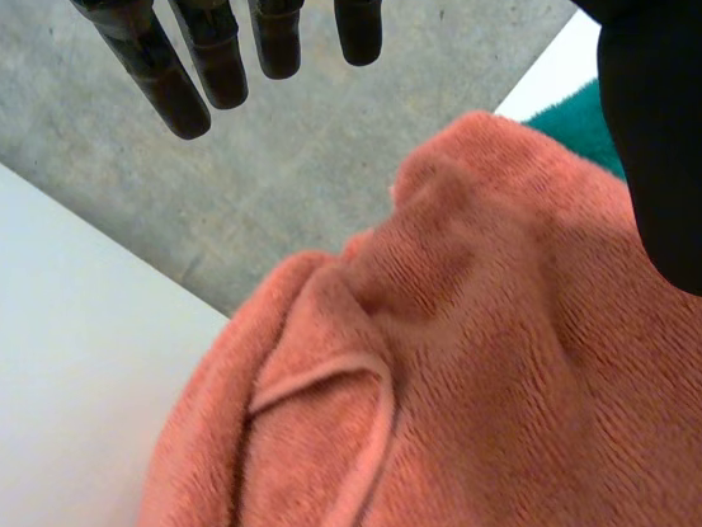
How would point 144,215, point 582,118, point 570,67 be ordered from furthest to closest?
1. point 144,215
2. point 570,67
3. point 582,118

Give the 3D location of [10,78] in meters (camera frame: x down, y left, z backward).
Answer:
(-0.159, 0.291, -0.434)

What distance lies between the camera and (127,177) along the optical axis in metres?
0.470

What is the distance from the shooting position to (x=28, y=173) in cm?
45.7

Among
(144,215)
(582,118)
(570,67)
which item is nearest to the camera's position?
(582,118)

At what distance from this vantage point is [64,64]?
0.436m

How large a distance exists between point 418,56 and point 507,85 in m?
0.096

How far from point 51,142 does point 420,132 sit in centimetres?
34.0

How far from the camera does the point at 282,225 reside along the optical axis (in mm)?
499

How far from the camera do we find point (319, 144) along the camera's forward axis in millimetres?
483

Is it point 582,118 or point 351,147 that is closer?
point 582,118

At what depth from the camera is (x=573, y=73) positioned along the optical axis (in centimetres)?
38.2

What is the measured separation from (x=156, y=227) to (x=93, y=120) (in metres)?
0.110

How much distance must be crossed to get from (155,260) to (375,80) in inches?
10.86

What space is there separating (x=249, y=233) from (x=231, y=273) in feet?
0.148

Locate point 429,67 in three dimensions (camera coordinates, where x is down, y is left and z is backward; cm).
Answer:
(-19.1, -7.7, -47.7)

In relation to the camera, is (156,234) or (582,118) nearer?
(582,118)

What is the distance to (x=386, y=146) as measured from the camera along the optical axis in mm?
492

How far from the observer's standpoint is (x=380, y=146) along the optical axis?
0.491 metres

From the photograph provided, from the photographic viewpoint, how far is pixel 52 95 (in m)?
0.442

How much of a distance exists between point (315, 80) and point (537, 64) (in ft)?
0.712

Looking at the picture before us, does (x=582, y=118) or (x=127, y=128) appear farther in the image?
(x=127, y=128)

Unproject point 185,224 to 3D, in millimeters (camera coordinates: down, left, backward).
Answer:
(-38, 159, -488)
